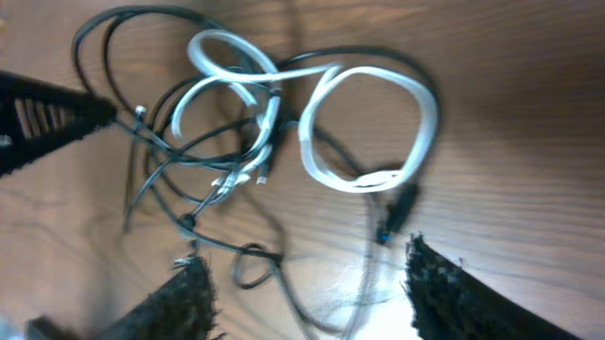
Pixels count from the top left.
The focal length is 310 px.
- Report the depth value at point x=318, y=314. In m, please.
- 0.235 m
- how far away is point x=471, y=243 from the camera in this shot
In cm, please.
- 18.1 cm
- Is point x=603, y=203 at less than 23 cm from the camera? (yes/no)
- yes
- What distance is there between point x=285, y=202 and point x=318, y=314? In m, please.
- 0.091 m
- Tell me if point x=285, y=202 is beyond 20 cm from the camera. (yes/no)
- yes
